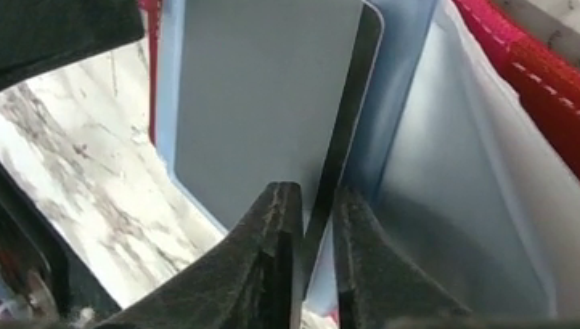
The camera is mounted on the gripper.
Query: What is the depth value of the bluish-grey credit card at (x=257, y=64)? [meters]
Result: 0.150m
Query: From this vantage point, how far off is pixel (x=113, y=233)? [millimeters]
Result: 294mm
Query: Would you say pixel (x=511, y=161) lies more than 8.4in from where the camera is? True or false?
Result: false
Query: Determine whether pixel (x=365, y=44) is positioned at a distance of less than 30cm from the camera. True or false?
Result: true
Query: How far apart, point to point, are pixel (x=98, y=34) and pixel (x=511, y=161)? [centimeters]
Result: 9.7cm
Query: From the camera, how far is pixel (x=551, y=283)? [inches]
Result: 4.3in
